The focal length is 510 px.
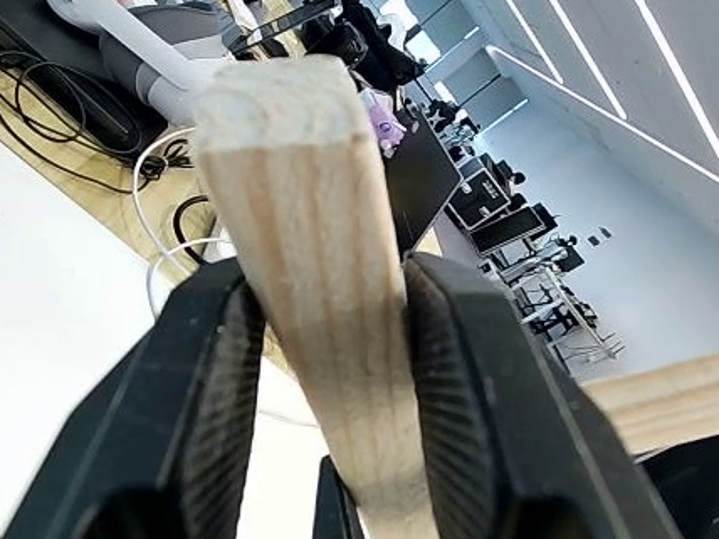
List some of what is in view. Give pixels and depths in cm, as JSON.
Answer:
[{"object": "pale square-section wooden bar", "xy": [294, 156], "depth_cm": 6.8}]

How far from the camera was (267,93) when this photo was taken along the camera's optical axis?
0.07 meters

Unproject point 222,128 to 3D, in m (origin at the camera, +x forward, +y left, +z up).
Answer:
(0.068, 0.019, 0.019)

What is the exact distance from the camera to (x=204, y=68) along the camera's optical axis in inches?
18.90

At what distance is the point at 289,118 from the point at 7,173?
366 mm

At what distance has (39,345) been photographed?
0.29m

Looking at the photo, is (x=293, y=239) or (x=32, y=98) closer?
(x=293, y=239)

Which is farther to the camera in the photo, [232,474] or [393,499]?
[393,499]

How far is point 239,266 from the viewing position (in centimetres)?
8.3

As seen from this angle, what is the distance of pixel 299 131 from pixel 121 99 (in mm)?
491

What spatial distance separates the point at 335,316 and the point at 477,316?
24 millimetres

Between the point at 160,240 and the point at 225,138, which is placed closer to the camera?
the point at 225,138

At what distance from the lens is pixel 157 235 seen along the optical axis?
449 mm

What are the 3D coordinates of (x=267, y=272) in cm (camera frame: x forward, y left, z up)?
(7.7, 1.4, 0.0)

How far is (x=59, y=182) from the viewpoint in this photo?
1.281ft

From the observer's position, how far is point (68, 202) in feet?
1.25

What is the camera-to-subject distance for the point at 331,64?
77 mm

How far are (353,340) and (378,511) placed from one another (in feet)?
0.17
